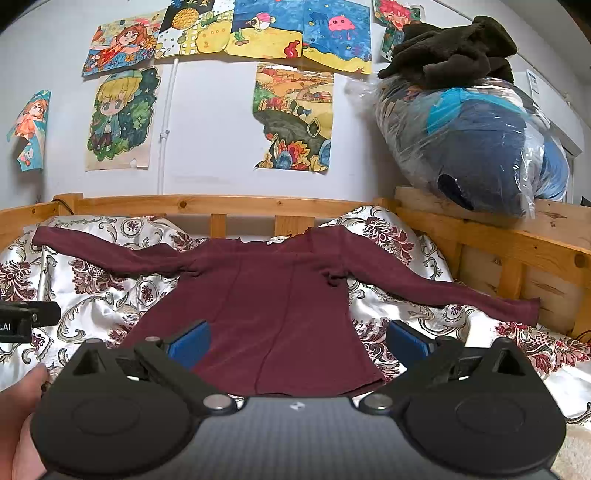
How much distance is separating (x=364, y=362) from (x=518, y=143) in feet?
1.463

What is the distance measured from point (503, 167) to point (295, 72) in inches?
28.52

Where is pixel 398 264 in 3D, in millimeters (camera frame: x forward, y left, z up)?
(578, -220, -18)

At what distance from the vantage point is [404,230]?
0.680 meters

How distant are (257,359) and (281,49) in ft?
3.020

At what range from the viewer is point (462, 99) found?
46.6 cm

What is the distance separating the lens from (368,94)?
797mm

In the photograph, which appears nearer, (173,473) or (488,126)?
(173,473)

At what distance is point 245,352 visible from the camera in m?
0.368

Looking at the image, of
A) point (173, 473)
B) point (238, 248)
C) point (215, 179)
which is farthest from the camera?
point (215, 179)

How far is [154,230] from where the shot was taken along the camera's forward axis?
2.278 ft

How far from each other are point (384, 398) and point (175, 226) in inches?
31.56

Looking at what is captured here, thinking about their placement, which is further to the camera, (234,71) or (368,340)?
(234,71)

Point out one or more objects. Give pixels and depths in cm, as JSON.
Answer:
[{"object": "floral bedspread", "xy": [92, 295], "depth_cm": 40.3}]

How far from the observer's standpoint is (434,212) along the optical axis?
2.222 feet

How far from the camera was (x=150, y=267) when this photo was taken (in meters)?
0.564

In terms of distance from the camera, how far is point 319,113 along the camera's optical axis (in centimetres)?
82.4

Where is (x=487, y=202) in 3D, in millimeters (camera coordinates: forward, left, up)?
(404, -342, 96)
